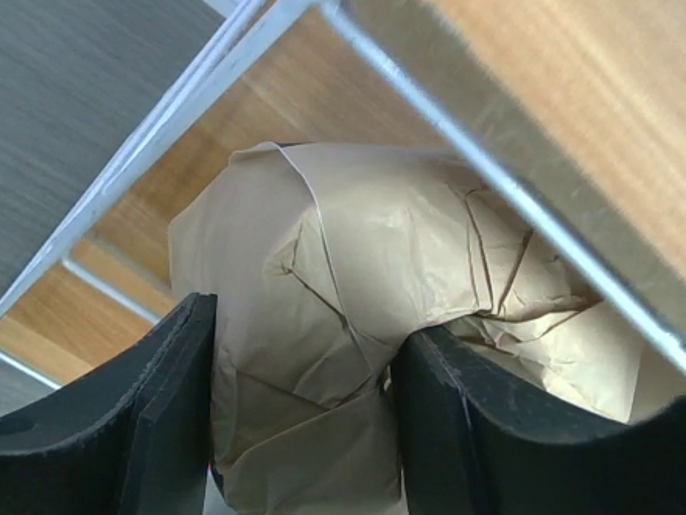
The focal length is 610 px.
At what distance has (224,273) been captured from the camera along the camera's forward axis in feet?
0.432

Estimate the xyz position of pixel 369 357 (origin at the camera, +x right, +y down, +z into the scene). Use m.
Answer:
(0.005, 0.019, 0.120)

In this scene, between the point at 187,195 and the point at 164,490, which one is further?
the point at 187,195

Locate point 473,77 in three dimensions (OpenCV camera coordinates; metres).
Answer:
(0.019, -0.027, 0.091)

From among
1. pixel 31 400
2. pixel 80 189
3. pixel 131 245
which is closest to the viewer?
pixel 131 245

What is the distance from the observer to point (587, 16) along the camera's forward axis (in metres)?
0.110

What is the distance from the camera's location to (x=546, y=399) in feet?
0.286

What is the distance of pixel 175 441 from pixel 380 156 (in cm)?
7.0

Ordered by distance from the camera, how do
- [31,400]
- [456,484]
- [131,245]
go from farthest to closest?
[31,400] > [131,245] > [456,484]

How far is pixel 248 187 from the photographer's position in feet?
0.452

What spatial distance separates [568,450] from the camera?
0.048 meters

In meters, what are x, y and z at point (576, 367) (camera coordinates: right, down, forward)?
(0.050, 0.024, 0.135)

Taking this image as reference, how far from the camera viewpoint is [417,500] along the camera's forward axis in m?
0.114

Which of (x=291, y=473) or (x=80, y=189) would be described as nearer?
(x=291, y=473)

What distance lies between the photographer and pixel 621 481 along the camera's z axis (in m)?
0.046

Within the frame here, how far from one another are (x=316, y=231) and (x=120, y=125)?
0.421 m

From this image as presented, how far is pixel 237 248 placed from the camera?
13.0 cm

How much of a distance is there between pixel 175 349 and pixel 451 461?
5.1cm

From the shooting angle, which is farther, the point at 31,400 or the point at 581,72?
the point at 31,400

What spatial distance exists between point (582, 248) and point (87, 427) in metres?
0.086

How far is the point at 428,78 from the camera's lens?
0.093 meters

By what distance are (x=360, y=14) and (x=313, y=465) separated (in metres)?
0.085
